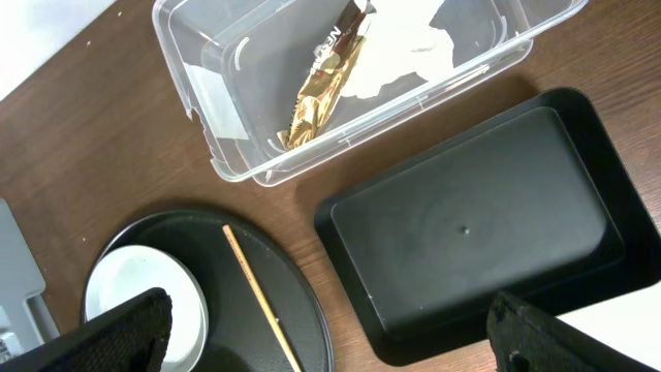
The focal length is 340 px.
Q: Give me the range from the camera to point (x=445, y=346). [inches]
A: 13.0 in
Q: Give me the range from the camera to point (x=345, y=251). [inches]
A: 14.9 in
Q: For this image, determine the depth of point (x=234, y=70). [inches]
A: 15.6 in
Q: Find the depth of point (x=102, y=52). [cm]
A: 45.0 cm
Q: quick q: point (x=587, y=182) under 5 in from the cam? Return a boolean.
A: false
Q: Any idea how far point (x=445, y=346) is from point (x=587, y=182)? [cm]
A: 20.8 cm
